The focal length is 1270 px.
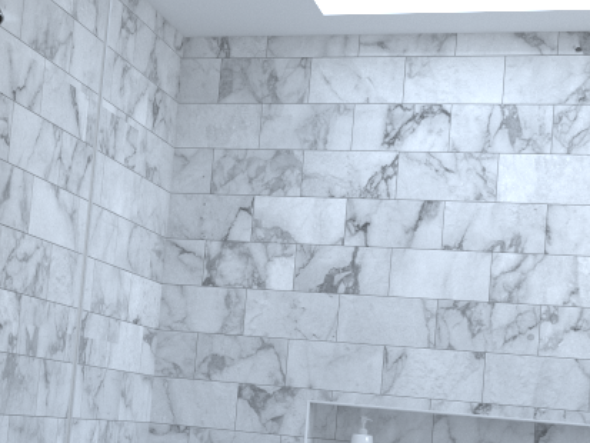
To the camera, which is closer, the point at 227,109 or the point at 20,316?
the point at 20,316

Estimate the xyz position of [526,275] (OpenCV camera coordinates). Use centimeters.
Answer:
(110, 26, 626)

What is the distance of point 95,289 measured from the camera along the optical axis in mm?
6025

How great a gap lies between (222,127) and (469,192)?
138 centimetres

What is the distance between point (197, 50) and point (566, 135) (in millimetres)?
2063

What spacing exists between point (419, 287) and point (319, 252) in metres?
0.54

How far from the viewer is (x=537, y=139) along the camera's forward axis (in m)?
6.63

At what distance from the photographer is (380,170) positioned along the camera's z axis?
6.65m

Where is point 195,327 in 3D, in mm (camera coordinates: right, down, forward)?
(-502, 536, 6360)

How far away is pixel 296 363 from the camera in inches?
242

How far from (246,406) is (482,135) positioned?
1.87 m

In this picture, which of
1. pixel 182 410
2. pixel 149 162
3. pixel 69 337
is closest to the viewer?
pixel 69 337

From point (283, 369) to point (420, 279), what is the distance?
0.81 m

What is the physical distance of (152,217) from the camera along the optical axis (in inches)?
259

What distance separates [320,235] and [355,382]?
2.76 feet

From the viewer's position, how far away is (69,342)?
5756 millimetres

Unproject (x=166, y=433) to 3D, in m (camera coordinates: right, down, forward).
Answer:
(-0.62, 1.03, 6.10)

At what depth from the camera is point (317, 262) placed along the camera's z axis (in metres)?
6.43

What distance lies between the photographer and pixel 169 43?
23.4 feet

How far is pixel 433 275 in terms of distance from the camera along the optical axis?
6307 millimetres

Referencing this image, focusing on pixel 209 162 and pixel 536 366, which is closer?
pixel 536 366

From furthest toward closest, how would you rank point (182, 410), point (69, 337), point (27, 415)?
point (182, 410)
point (69, 337)
point (27, 415)
